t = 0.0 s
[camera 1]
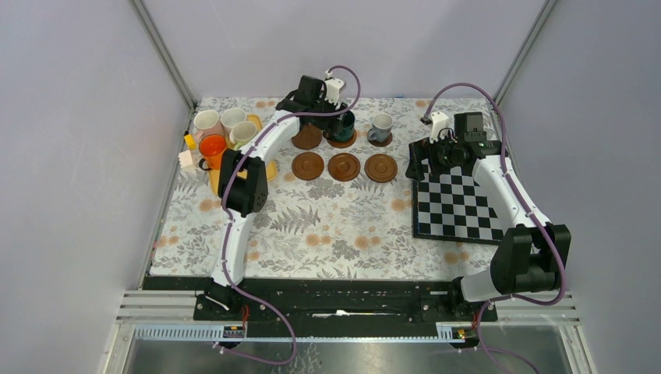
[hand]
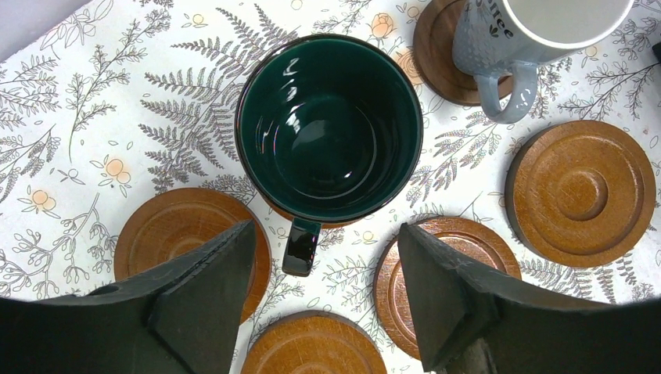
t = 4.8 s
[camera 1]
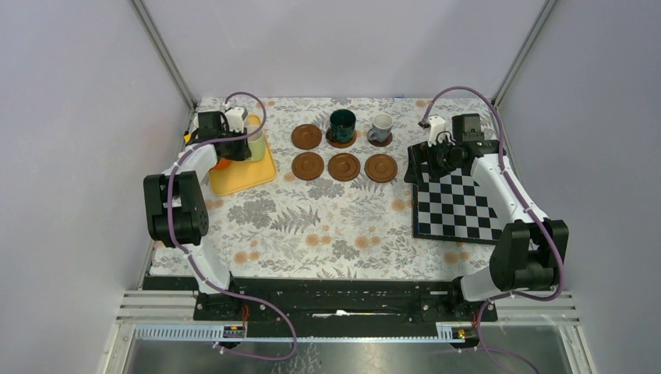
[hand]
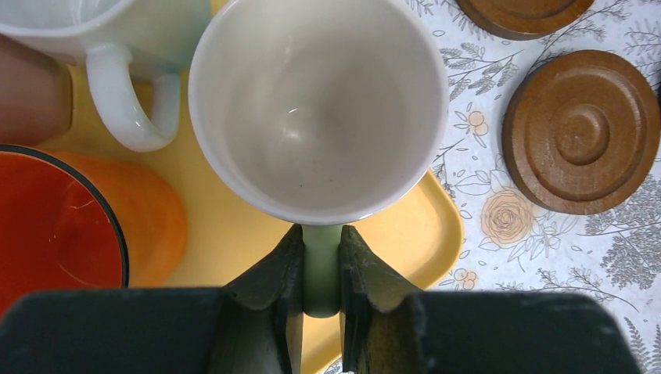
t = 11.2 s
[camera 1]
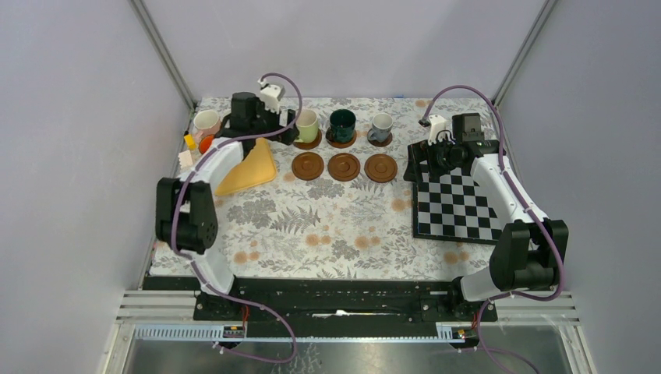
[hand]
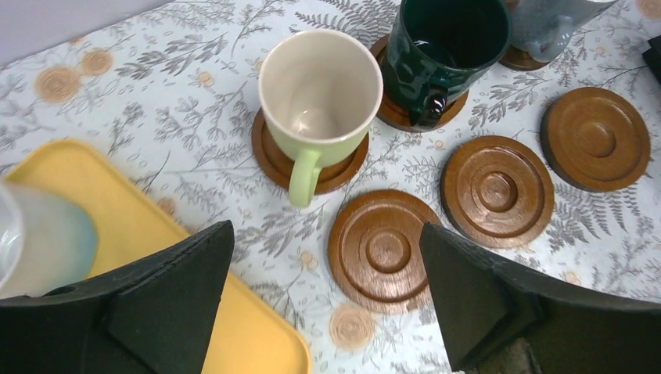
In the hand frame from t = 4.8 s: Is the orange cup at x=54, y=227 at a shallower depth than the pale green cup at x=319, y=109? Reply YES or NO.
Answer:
NO
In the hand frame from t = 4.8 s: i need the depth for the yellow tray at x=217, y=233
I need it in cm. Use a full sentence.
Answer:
In camera coordinates, the yellow tray at x=217, y=233 has a depth of 21.2cm.
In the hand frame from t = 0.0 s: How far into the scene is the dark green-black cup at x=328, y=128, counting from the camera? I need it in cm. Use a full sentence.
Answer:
The dark green-black cup at x=328, y=128 sits 24.0cm from the camera.
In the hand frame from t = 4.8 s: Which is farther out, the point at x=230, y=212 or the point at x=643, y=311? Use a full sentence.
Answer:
Comparing the point at x=643, y=311 and the point at x=230, y=212, the more distant object is the point at x=643, y=311.
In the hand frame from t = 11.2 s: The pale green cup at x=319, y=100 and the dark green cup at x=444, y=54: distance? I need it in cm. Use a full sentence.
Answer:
The vector from the pale green cup at x=319, y=100 to the dark green cup at x=444, y=54 has a length of 14.2cm.
